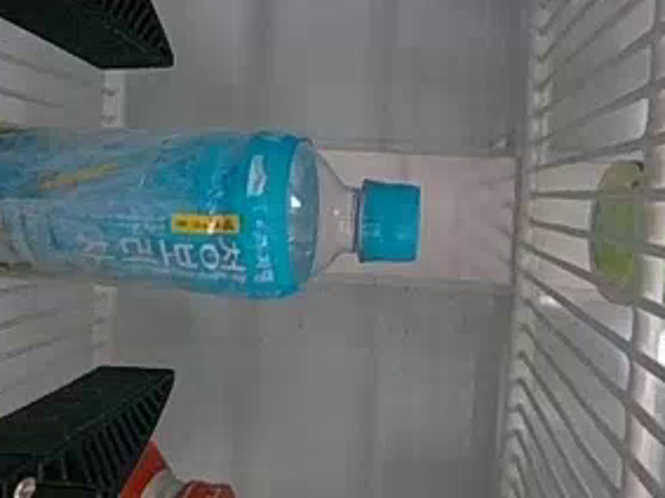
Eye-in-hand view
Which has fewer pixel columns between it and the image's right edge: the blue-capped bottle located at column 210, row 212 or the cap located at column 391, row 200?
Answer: the cap
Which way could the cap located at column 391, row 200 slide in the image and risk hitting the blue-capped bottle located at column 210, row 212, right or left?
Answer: left
